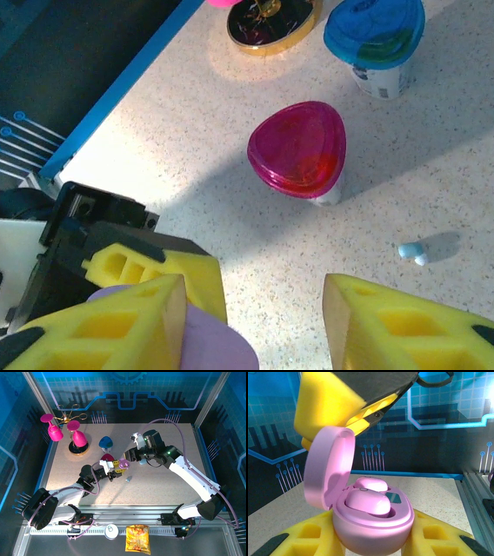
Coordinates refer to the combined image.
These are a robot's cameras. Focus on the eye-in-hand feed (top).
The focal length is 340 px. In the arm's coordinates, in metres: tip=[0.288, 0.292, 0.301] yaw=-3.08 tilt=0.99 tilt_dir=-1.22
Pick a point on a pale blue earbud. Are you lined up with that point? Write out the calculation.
Pale blue earbud: pixel (413, 252)
Going straight down, the gripper lands at: (373, 324)
Error right in the image ≈ 0.049 m
Error up in the image ≈ 0.062 m
Image right, in the arm's axes = (cos(yaw), sin(yaw)) = (cos(-3.08), sin(-3.08)) = (-0.998, -0.062)
Image up, in the arm's axes = (-sin(yaw), cos(yaw)) = (0.062, -0.998)
Move = error right · image right + error up · image up = 0.049 · (-0.998, -0.062) + 0.062 · (0.062, -0.998) = (-0.045, -0.065) m
New position = tip + move = (0.288, 0.292) + (-0.045, -0.065) = (0.243, 0.227) m
Distance to move = √((-0.045)² + (-0.065)²) = 0.079 m
Lined up (within 0.02 m)? 0.079 ≥ 0.02, so no
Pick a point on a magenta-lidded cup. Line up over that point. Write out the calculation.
Magenta-lidded cup: pixel (299, 149)
Going straight down, the gripper lands at: (373, 324)
Error right in the image ≈ -0.031 m
Error up in the image ≈ 0.145 m
Image right, in the arm's axes = (cos(yaw), sin(yaw)) = (cos(-3.08), sin(-3.08)) = (-0.998, -0.062)
Image up, in the arm's axes = (-sin(yaw), cos(yaw)) = (0.062, -0.998)
Move = error right · image right + error up · image up = -0.031 · (-0.998, -0.062) + 0.145 · (0.062, -0.998) = (0.040, -0.143) m
New position = tip + move = (0.288, 0.292) + (0.040, -0.143) = (0.328, 0.149) m
Distance to move = √(0.040² + (-0.143)²) = 0.148 m
Already lined up (within 0.02 m)? 0.148 ≥ 0.02, so no
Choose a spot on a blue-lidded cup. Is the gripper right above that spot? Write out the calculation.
Blue-lidded cup: pixel (376, 27)
Going straight down, the gripper lands at: (373, 324)
Error right in the image ≈ 0.057 m
Error up in the image ≈ 0.262 m
Image right, in the arm's axes = (cos(yaw), sin(yaw)) = (cos(-3.08), sin(-3.08)) = (-0.998, -0.062)
Image up, in the arm's axes = (-sin(yaw), cos(yaw)) = (0.062, -0.998)
Move = error right · image right + error up · image up = 0.057 · (-0.998, -0.062) + 0.262 · (0.062, -0.998) = (-0.041, -0.265) m
New position = tip + move = (0.288, 0.292) + (-0.041, -0.265) = (0.247, 0.027) m
Distance to move = √((-0.041)² + (-0.265)²) = 0.268 m
Lined up (within 0.02 m)? 0.268 ≥ 0.02, so no
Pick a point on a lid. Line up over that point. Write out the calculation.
Lid: pixel (217, 348)
Going straight down, the gripper lands at: (373, 324)
Error right in the image ≈ -0.017 m
Error up in the image ≈ -0.014 m
Image right, in the arm's axes = (cos(yaw), sin(yaw)) = (cos(-3.08), sin(-3.08)) = (-0.998, -0.062)
Image up, in the arm's axes = (-sin(yaw), cos(yaw)) = (0.062, -0.998)
Move = error right · image right + error up · image up = -0.017 · (-0.998, -0.062) + (-0.014) · (0.062, -0.998) = (0.016, 0.015) m
New position = tip + move = (0.288, 0.292) + (0.016, 0.015) = (0.304, 0.307) m
Distance to move = √(0.016² + 0.015²) = 0.022 m
Already lined up (within 0.02 m)? 0.022 ≥ 0.02, so no
